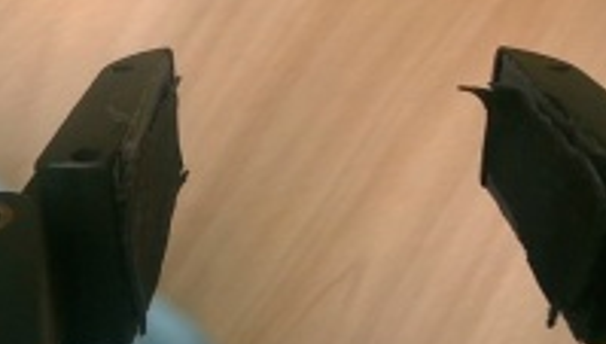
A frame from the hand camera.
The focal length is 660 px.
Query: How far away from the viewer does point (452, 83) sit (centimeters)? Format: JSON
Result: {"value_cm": 23.4}
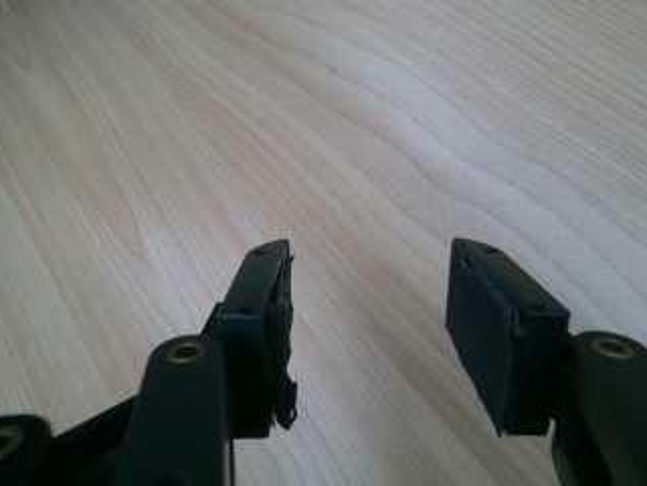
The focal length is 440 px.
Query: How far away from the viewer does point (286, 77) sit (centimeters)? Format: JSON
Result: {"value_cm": 19.5}
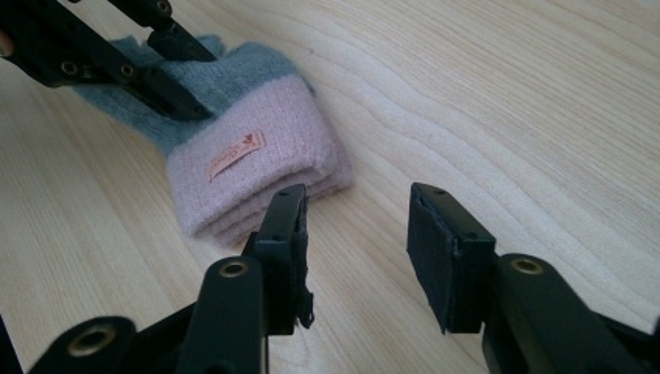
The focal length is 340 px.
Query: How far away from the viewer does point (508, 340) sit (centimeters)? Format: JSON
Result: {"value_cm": 6.4}
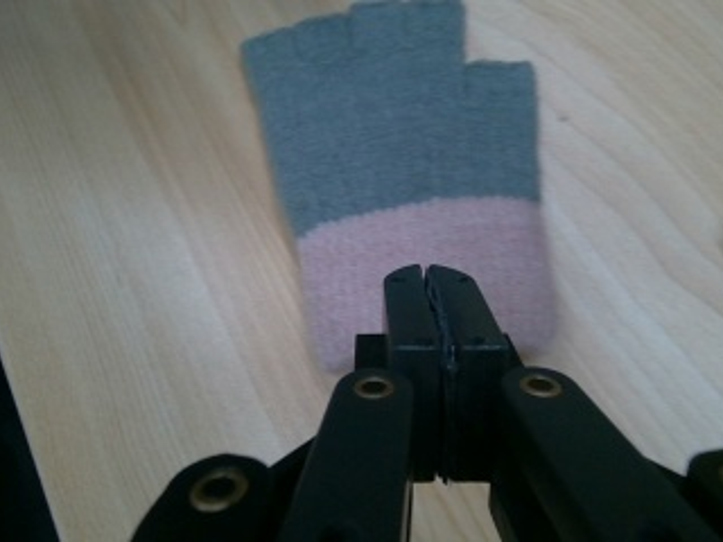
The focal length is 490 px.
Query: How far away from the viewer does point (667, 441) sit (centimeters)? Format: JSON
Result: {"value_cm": 15.2}
